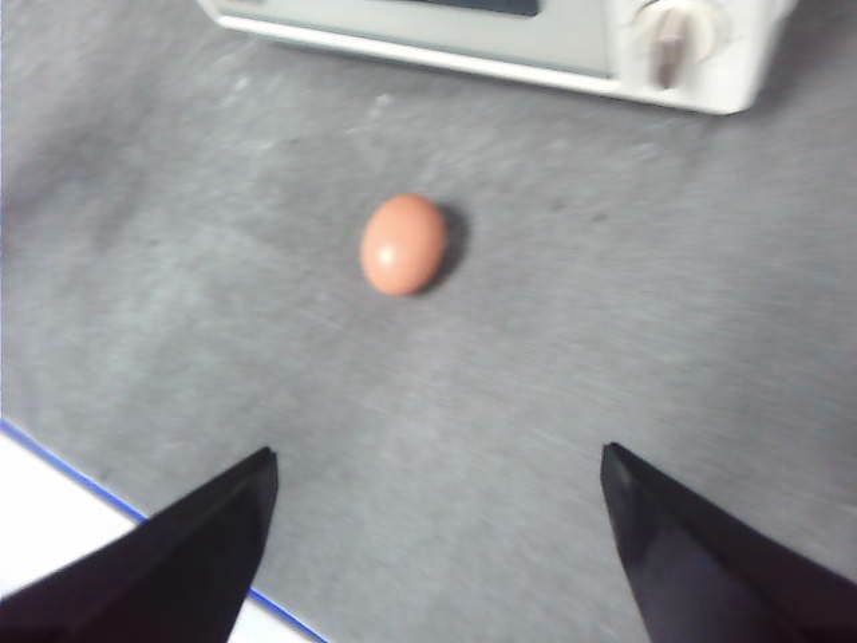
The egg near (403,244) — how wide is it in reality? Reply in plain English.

That'd be about 4.6cm.

